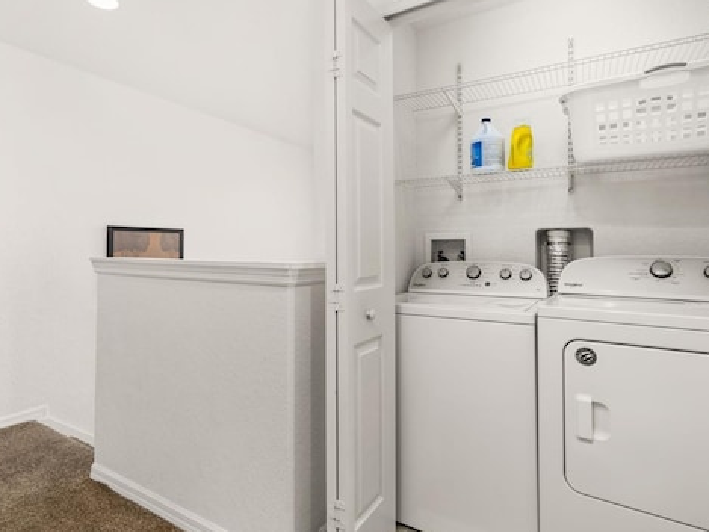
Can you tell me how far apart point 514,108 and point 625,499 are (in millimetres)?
1628

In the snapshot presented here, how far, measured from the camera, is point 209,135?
4.17 metres

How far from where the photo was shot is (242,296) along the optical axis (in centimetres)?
156

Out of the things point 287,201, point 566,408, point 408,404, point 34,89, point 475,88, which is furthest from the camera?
point 287,201

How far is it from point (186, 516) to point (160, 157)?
2941mm

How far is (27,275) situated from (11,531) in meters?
1.65

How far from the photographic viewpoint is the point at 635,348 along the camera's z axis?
1.37m

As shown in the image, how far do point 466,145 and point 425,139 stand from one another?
213mm

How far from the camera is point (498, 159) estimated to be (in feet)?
6.37

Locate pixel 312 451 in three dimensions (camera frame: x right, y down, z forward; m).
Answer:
(-0.16, 0.67, 1.56)

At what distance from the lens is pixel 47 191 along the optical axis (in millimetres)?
2795

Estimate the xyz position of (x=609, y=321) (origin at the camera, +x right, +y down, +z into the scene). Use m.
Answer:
(0.78, 0.17, 1.39)

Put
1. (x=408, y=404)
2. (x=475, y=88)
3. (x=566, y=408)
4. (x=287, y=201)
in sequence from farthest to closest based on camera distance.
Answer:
(x=287, y=201), (x=475, y=88), (x=408, y=404), (x=566, y=408)

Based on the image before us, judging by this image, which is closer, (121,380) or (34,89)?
(121,380)

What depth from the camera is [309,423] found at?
5.08 feet

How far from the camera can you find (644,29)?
1872mm

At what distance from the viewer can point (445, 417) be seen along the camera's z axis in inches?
65.6

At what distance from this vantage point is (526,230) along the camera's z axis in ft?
6.85

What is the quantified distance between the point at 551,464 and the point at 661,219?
1.10 metres

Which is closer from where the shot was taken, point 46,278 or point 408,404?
point 408,404

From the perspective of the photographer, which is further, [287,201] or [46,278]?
[287,201]

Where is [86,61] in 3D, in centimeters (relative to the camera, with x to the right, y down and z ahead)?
(-189, -144, 286)

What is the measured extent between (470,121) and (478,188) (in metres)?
0.33
